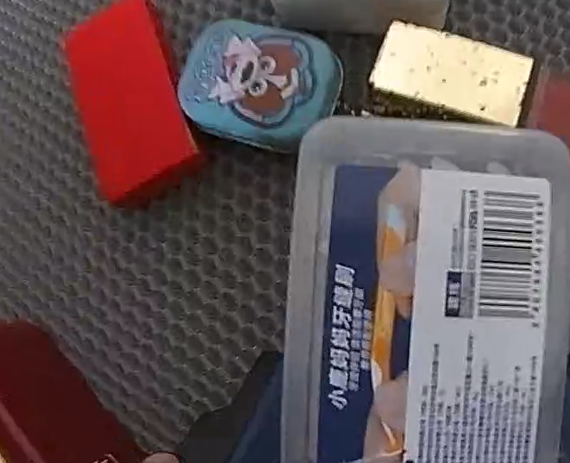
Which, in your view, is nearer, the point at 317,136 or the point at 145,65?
the point at 317,136

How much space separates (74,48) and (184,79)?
0.047m

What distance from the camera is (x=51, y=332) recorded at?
160 mm

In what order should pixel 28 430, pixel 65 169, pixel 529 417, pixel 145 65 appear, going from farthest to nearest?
pixel 65 169, pixel 145 65, pixel 28 430, pixel 529 417

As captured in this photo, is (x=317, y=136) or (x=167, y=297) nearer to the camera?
(x=317, y=136)

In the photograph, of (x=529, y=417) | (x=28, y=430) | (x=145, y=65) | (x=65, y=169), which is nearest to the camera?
(x=529, y=417)

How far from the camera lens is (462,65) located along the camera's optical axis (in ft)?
0.369

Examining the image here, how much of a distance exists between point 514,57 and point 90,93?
11.6 centimetres

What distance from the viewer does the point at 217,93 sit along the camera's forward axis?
128 millimetres

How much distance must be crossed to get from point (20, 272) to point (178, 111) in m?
0.082

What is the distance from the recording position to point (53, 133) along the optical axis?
0.544 ft

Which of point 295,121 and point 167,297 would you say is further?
point 167,297

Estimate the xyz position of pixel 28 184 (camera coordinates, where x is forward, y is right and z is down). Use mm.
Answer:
(167, -90, -15)

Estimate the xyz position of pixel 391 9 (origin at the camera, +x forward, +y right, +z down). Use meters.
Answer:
(0.122, 0.025, -0.055)

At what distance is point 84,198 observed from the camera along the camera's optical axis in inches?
6.33

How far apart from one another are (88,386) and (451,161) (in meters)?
0.128

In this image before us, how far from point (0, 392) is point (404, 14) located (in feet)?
0.458

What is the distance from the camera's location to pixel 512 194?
93mm

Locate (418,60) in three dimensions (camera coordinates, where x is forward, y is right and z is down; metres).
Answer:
(0.116, 0.030, -0.040)

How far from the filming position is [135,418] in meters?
0.151

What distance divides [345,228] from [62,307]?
107 mm

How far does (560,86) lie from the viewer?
0.358ft

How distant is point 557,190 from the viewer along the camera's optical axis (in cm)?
9.2
